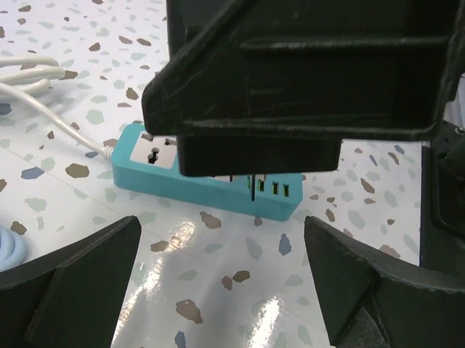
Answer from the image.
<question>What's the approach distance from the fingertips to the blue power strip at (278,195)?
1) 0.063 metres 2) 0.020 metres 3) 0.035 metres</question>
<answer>1</answer>
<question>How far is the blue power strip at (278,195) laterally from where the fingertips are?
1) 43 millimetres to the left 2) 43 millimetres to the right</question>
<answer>2</answer>
